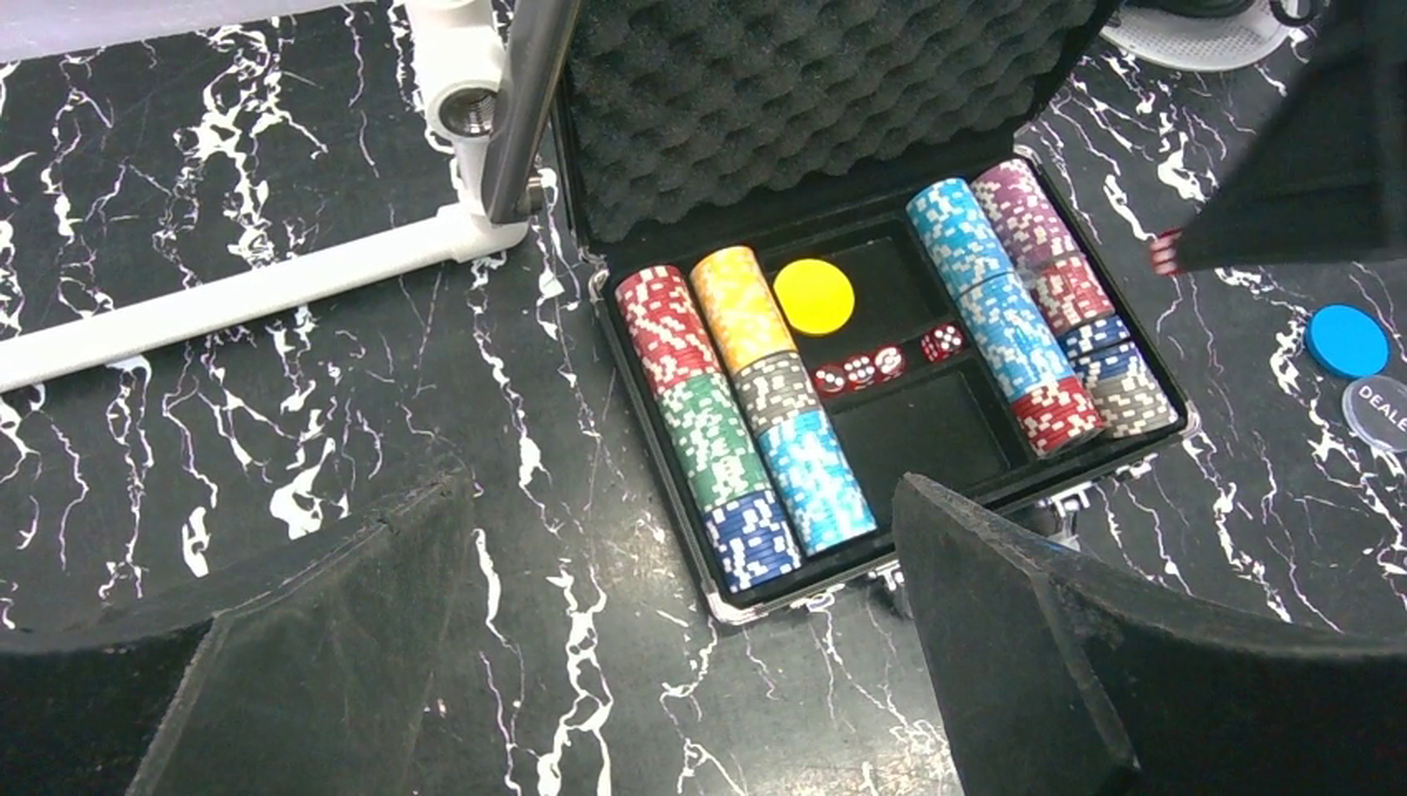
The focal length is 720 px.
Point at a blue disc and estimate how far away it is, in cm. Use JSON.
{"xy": [1346, 339], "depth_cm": 45.7}
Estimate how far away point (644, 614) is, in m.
0.38
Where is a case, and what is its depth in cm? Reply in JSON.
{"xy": [925, 423], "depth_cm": 41.6}
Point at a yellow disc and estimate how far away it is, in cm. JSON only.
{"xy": [813, 289], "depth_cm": 43.2}
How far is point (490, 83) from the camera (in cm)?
28.1
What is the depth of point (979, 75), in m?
0.40
